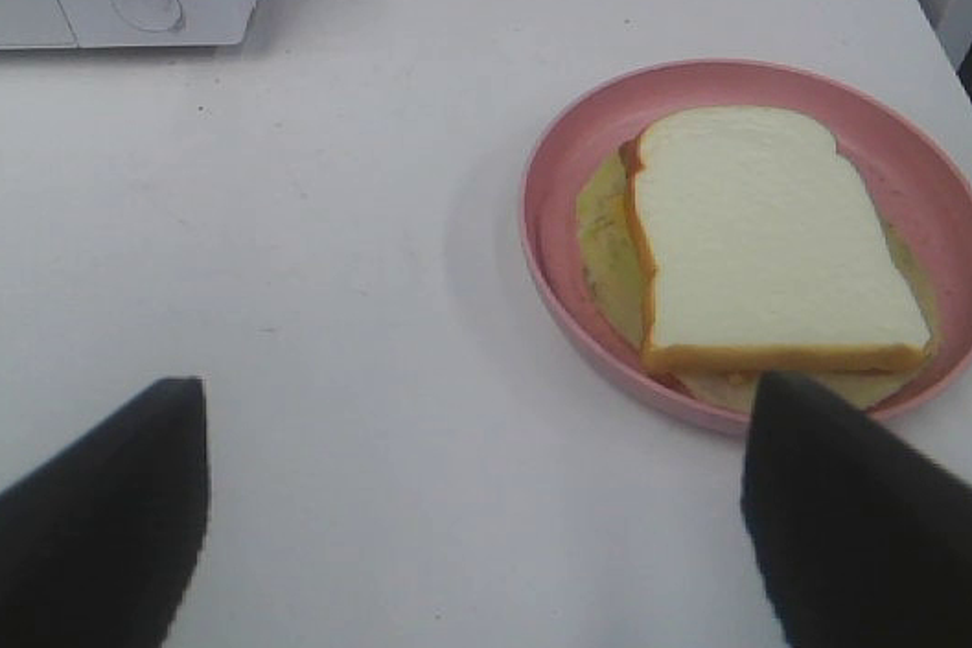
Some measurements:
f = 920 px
The left-right offset of the round pink plate at (536, 214) with respect to the end effector is 0.035 m right.
Measured along the approach axis, the fingertips are short of the sandwich at (772, 238) by 0.252 m.
To be level with the round pink plate at (536, 214), the gripper must still advance 0.305 m.
To line the gripper up with the sandwich at (772, 238), it needs to move 0.129 m right.
